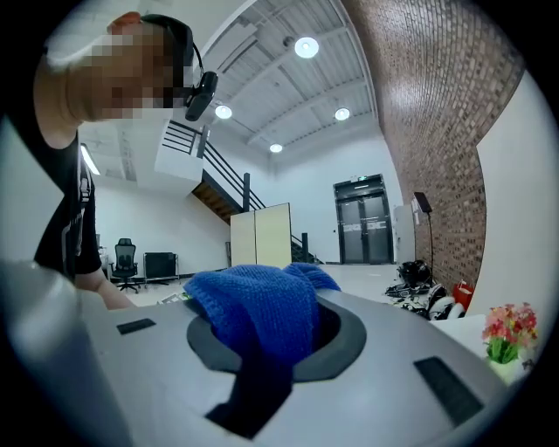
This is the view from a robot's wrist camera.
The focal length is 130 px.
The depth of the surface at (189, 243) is 351 centimeters.
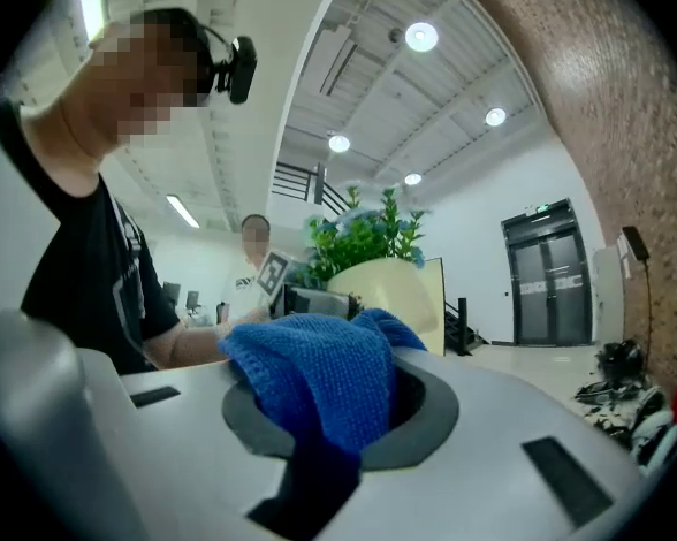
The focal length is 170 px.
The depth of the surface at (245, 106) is 83 centimeters.
